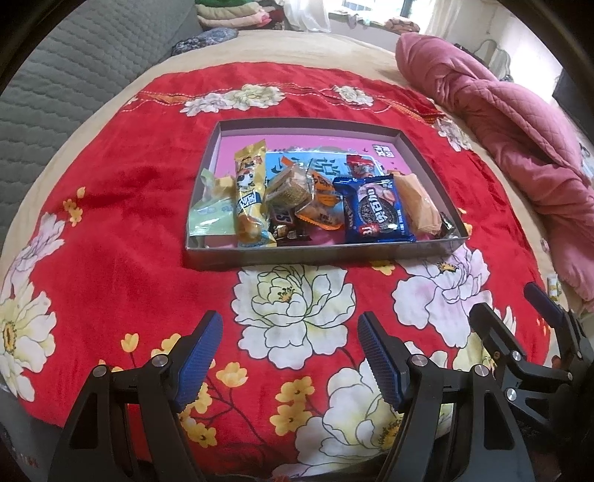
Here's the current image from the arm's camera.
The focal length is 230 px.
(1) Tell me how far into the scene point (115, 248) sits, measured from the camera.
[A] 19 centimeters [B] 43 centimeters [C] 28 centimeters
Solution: A
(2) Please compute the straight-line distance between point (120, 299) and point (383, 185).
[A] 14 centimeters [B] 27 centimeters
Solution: B
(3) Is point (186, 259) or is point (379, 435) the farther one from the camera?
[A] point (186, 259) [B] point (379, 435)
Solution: A
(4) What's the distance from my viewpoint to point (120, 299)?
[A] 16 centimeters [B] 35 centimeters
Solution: A
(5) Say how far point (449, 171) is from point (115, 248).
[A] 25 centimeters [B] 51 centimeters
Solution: B
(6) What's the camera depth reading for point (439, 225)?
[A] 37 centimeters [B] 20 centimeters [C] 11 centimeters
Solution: B
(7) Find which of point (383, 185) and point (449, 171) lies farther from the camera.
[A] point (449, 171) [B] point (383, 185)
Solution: A
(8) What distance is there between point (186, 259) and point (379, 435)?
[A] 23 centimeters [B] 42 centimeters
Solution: A
